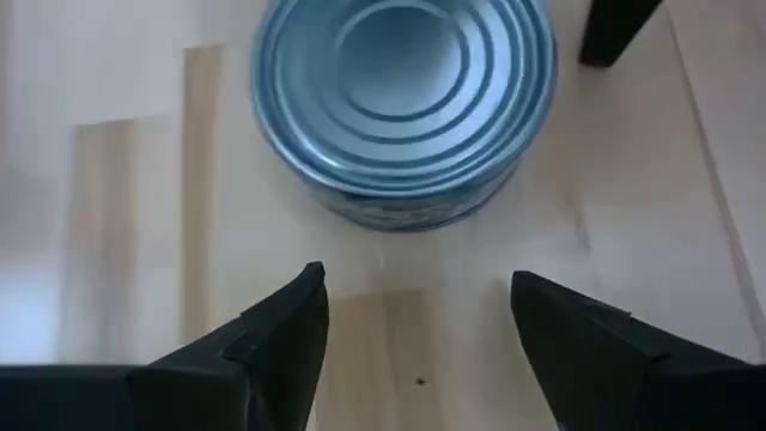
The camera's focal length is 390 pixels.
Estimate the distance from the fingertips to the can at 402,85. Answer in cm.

The gap is 5.4 cm.

